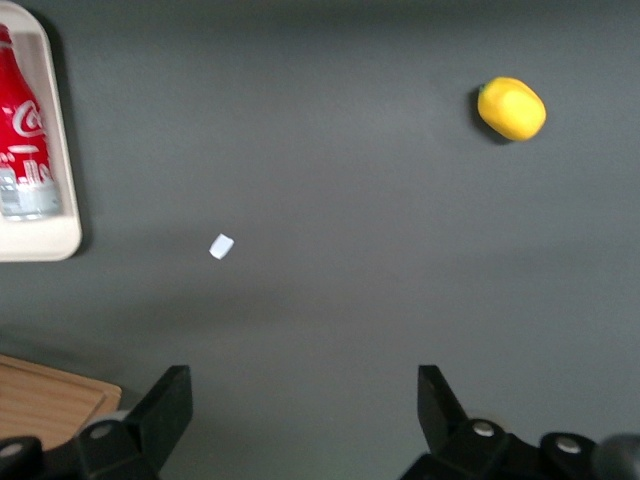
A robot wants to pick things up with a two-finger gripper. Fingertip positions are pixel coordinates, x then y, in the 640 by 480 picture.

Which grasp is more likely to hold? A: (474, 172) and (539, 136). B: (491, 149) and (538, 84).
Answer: B

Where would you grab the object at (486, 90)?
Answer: [[482, 135], [526, 83]]

